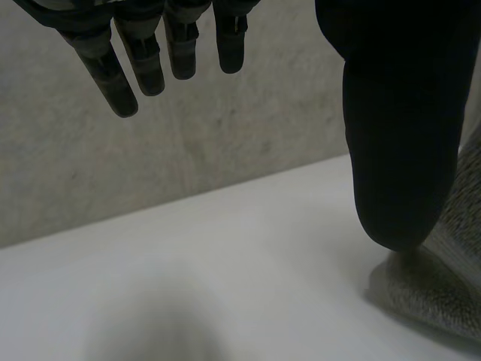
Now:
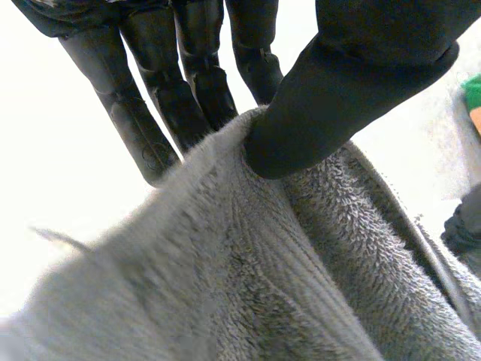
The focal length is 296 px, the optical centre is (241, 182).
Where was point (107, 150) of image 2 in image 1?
out of view
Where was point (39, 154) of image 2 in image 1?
out of view
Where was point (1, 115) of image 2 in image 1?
out of view
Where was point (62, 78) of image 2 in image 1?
out of view
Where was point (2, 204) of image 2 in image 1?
out of view
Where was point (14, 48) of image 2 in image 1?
out of view
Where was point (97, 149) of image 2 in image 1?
out of view
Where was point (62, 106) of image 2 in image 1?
out of view
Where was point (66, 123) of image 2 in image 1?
out of view
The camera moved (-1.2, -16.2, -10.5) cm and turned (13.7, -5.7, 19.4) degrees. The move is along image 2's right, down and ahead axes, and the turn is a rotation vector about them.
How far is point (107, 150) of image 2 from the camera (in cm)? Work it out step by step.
In image 1: out of view, so can't triangulate
Depth by eye ≈ 70.3 cm
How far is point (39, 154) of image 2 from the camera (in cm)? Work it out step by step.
In image 1: out of view, so can't triangulate
Depth by eye ≈ 65.1 cm
